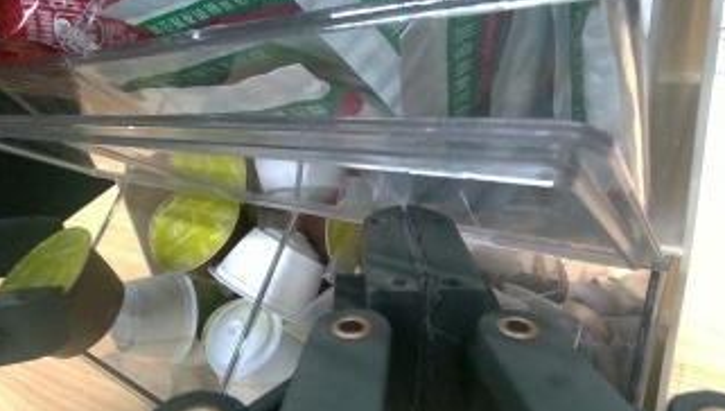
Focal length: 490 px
Q: How much depth separates the spot at pixel (362,348) from the spot at pixel (416,66)? Tell me briefly.
A: By about 24 mm.
Q: From where the camera sits, does the spot at pixel (586,37) lie nearer than the spot at pixel (692,326)?
A: Yes.
Q: Could you figure out which of the spot at pixel (326,235) and the spot at pixel (95,315) is farther away? Answer in a sentence.
A: It would be the spot at pixel (326,235).
Q: If I'm looking through this camera, how far away is the spot at pixel (475,371)? Answer in a sentence.
A: I'd say 73 mm.
Q: Distance between the spot at pixel (362,348) and the spot at pixel (326,235) please
Tell me briefly.
A: Best guess: 155 mm.
Q: Distance, the spot at pixel (416,66) to the spot at pixel (586,37)? Tell me briefly.
A: Roughly 31 mm.
Q: The spot at pixel (692,326) and the spot at pixel (95,315): distance? Tell me briefly.
A: Straight line: 262 mm.
